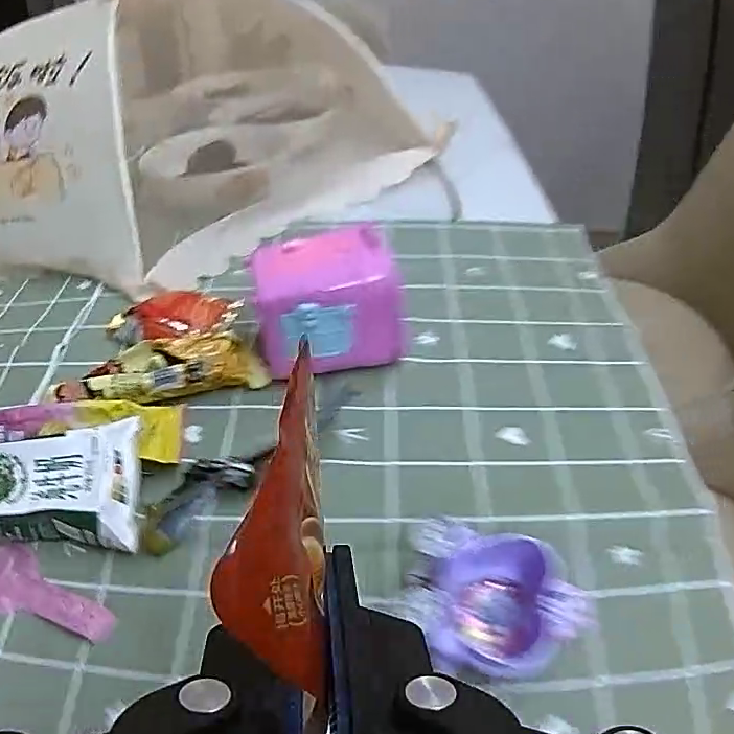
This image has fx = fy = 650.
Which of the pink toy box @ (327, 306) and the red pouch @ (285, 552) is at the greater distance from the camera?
pink toy box
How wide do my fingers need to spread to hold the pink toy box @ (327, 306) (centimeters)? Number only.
9.3
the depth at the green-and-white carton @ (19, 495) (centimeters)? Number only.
33.3
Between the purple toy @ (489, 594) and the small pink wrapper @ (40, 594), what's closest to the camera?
purple toy
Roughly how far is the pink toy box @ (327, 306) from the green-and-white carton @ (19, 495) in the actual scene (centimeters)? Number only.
21.3
